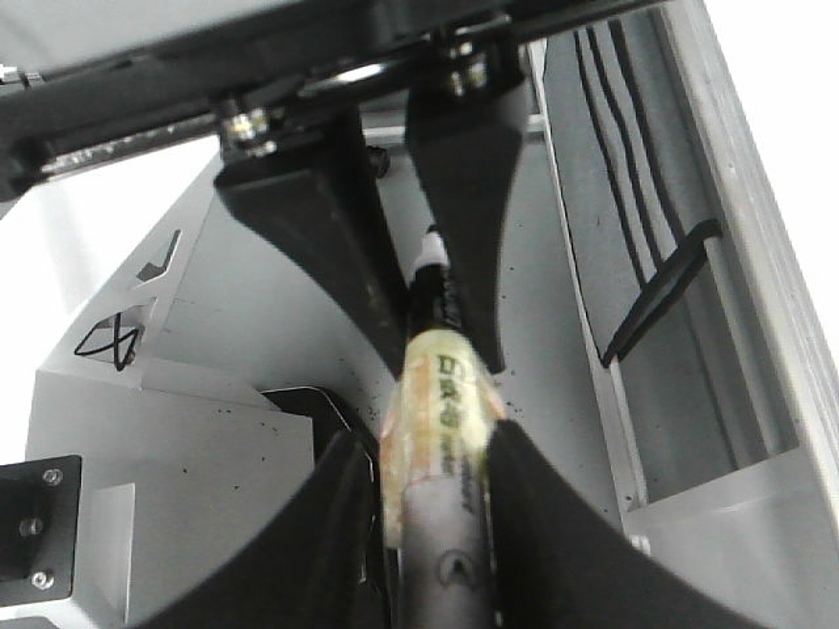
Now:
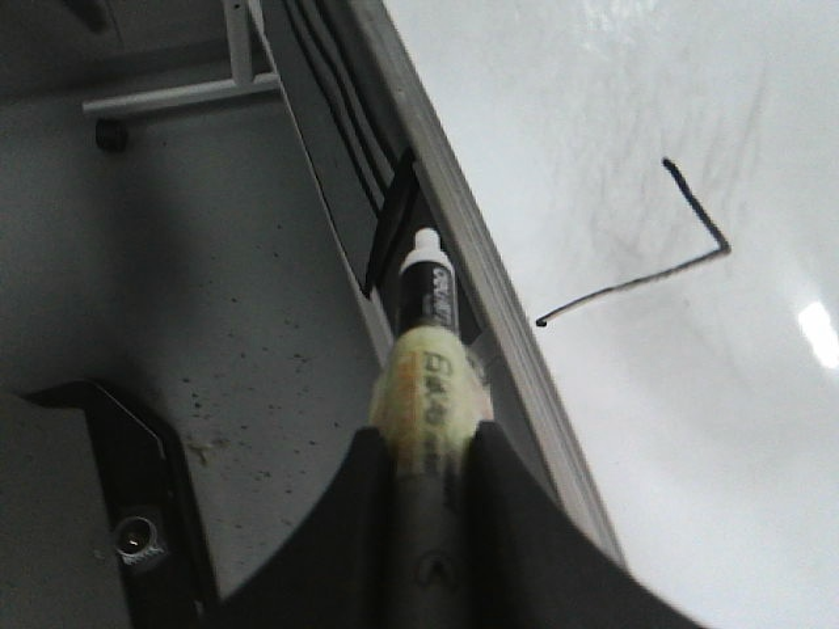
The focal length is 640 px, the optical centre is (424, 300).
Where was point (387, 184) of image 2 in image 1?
[664, 256]
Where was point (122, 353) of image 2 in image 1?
[350, 366]
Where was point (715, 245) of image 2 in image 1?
out of view
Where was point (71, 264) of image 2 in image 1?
hidden
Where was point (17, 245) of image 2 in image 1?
[282, 253]
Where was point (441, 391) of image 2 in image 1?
moved
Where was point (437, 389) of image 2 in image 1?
moved
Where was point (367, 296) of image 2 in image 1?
[606, 365]
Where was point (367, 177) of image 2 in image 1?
[639, 243]
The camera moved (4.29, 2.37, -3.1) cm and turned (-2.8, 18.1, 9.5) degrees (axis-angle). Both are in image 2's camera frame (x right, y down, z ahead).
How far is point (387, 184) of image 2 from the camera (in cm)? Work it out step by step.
Same point in image 1: (664, 256)
Lens distortion: small
Corrected for the turn = (664, 256) rotated by (2.8, -18.1, -9.5) degrees = (441, 207)
Shift in x = 441 − 387 = 54 px
Pixels from centre = 441 − 424 = 17 px
Depth = (focal length × move right − pixels from centre × move ahead) / shift = (640 × 4.29 − 17 × (-3.1)) / 54 = (2745.6 − (-52.7)) / 54 = 2798.3 / 54 = 51.8 cm
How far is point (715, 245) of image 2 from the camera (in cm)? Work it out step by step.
Same point in image 1: out of view, so can't triangulate
Depth ≈ 26.1 cm
